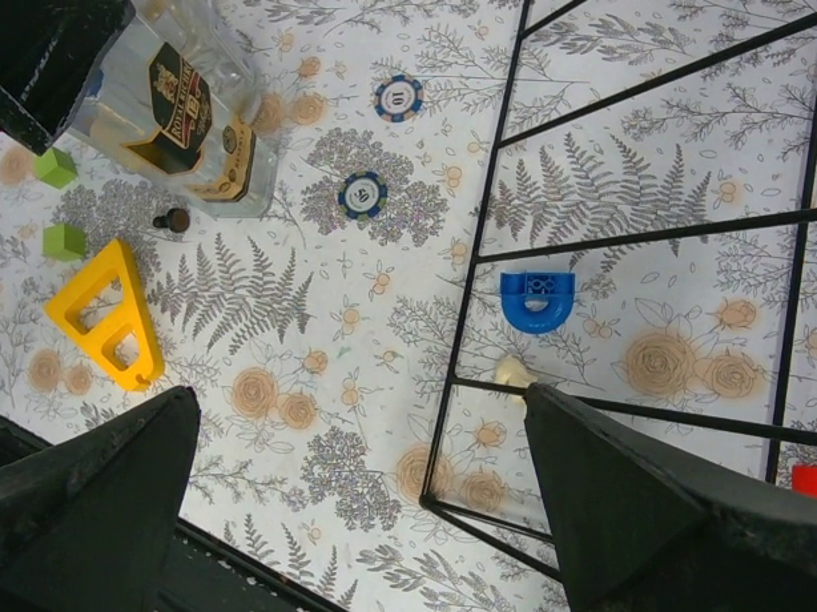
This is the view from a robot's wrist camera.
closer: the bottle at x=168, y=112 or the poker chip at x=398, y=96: bottle
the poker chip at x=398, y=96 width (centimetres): 4
